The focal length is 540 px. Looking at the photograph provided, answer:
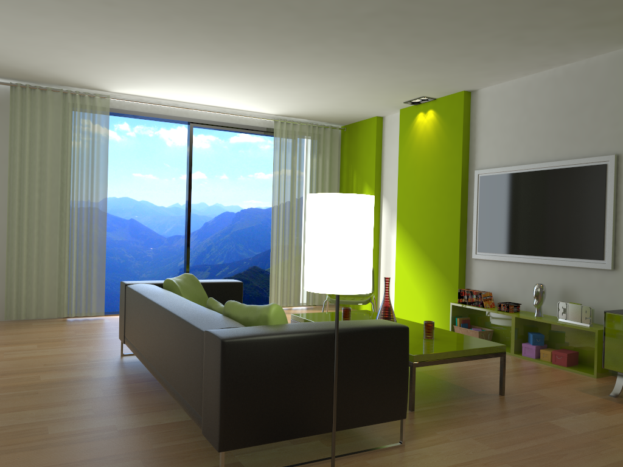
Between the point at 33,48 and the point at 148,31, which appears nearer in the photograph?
the point at 148,31

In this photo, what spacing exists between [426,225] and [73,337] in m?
3.93

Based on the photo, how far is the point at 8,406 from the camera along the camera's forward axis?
10.5 ft

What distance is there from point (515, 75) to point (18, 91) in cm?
517

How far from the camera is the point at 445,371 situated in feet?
14.1

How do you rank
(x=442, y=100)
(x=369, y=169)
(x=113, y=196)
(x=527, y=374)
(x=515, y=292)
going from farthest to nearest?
1. (x=113, y=196)
2. (x=369, y=169)
3. (x=442, y=100)
4. (x=515, y=292)
5. (x=527, y=374)

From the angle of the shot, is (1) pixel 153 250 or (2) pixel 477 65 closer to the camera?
(2) pixel 477 65

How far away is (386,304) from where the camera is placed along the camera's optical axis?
414 centimetres

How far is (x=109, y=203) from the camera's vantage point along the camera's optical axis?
40.3 feet

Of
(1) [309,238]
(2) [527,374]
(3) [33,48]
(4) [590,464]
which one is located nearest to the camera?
(1) [309,238]

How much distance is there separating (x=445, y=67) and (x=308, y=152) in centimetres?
292

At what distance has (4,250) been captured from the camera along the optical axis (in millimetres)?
5926

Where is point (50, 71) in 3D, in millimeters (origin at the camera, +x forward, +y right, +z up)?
(5491, -2659, 1650)

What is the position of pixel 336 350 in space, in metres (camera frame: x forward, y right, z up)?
(2.24, 0.10, -0.49)

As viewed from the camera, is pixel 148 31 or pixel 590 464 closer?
pixel 590 464

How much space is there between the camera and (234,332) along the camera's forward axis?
241cm

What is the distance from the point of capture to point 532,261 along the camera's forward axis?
505 centimetres

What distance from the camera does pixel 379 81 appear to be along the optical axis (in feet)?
18.1

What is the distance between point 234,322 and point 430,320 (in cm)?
392

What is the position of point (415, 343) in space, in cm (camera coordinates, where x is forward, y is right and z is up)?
(367, 71, -75)

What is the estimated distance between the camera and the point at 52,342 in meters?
4.96

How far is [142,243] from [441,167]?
860cm

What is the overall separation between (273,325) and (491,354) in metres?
1.76
